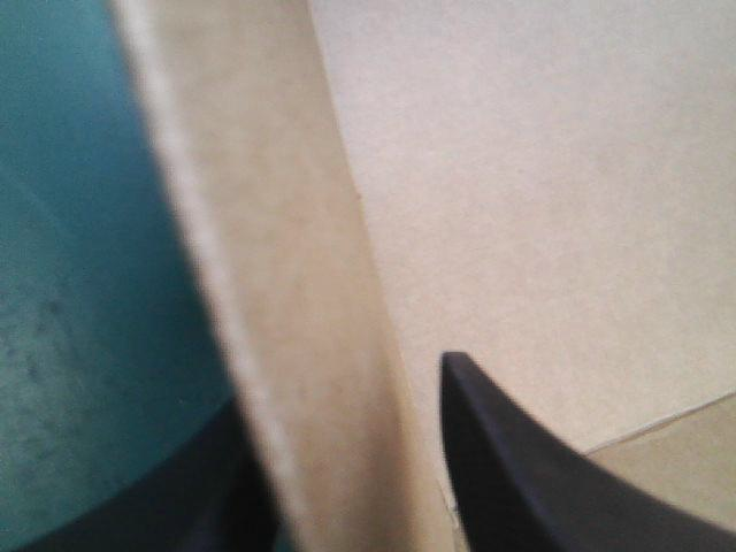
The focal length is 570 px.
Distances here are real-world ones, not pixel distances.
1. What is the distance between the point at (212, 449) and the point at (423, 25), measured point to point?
13.4 cm
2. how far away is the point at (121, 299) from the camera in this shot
17.0 cm
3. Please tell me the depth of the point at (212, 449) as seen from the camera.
8.2 cm
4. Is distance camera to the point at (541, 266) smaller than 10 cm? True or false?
false
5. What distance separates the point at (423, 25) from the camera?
16.9 cm
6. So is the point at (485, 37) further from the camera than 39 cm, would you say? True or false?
false
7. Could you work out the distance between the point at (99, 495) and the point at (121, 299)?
6.4 cm
